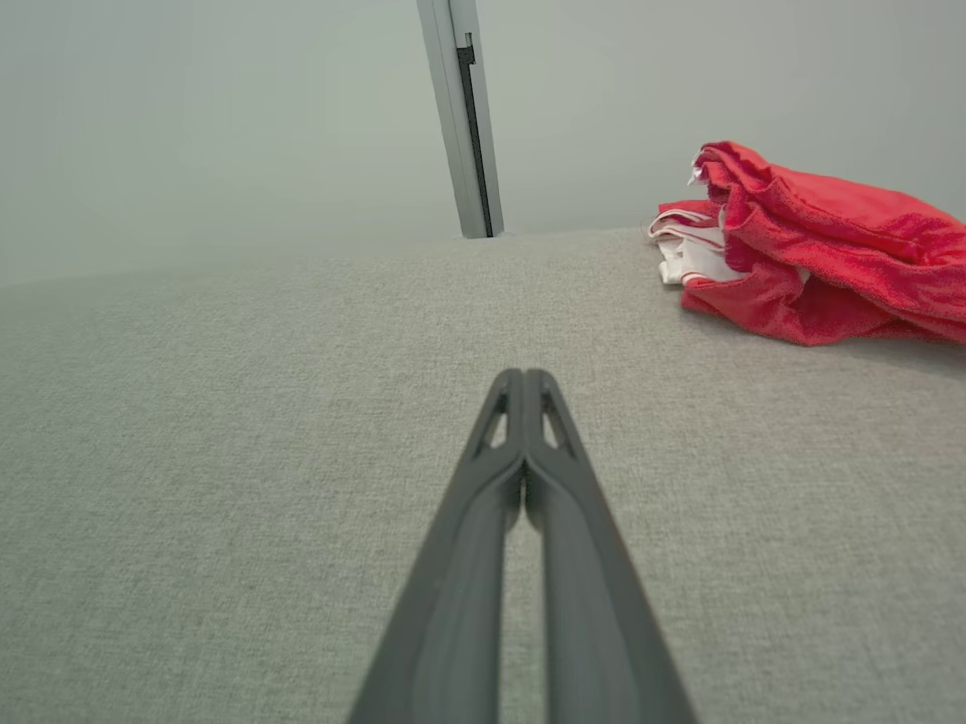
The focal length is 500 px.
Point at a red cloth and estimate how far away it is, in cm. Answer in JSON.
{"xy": [918, 280], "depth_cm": 22.1}
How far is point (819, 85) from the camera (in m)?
0.596
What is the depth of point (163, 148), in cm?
69.2
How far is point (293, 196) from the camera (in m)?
0.720
